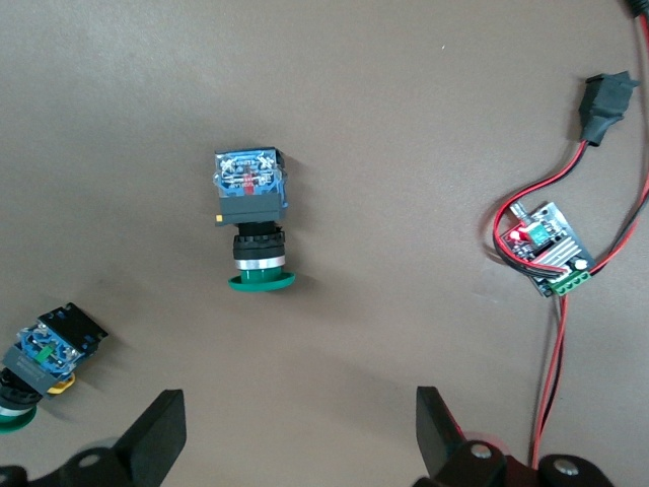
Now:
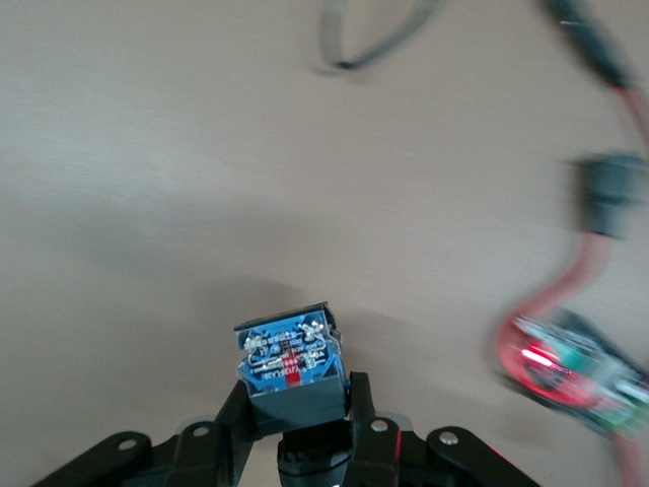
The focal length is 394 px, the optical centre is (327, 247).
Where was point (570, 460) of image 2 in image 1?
[520, 312]
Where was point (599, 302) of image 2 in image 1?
[574, 200]
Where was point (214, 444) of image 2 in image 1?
on the gripper
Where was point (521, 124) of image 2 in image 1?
[553, 38]
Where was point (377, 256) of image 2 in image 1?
[410, 134]
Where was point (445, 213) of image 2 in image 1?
[472, 107]
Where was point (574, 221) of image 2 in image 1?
[573, 131]
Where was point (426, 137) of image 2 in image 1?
[471, 36]
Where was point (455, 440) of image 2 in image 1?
on the gripper
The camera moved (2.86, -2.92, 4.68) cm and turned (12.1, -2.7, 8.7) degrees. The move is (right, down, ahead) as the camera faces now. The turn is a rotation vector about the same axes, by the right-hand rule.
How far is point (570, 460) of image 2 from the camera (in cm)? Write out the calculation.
Match in image 1: (520, 312)
Lens distortion: small
Corrected for the turn = (520, 312) rotated by (-12.1, 2.7, -8.7) degrees = (569, 370)
Shift in y = 370 - 460 = -90 px
Pixels from centre = 370 - 247 = 123 px
Depth = (focal length · move down - pixels from centre · move ahead) / shift = (394 · (-2.92) - 123 · 4.68) / (-90) = (-1150.48 - 575.64) / (-90) = -1726.12 / (-90) = 19.2 cm
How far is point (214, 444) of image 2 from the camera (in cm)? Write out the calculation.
Match in image 1: it moves with the camera, so can't triangulate
Depth ≈ 10.8 cm
